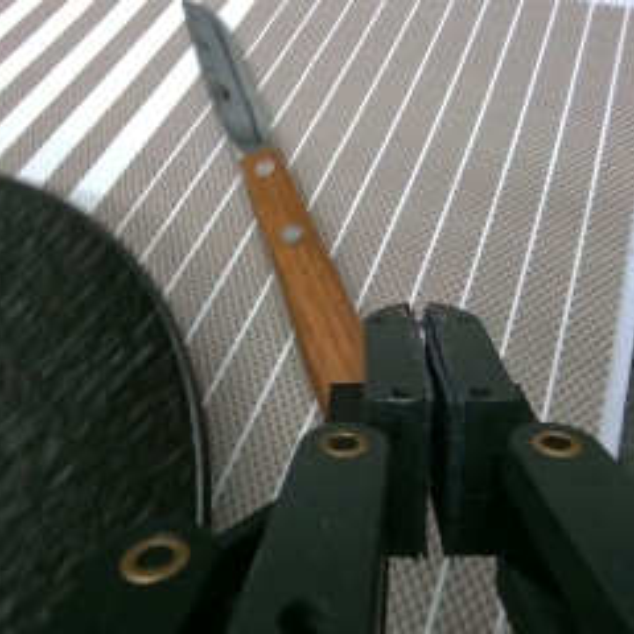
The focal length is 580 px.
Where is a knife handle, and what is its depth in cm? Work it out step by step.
Pixel: (320, 310)
Edges: (280, 283), (331, 266)
Apparent size = sqrt((331 - 280)**2 + (283 - 266)**2) = 54 px
True size ~ 1.3 cm
Depth = focal length * true size / apparent size = 580 * 1.3 / 54 = 14.0 cm
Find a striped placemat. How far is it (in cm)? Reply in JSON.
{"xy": [468, 112], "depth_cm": 18.5}
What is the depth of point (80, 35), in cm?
22.0
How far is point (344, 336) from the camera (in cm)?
12.4
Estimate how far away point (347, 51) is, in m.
0.21
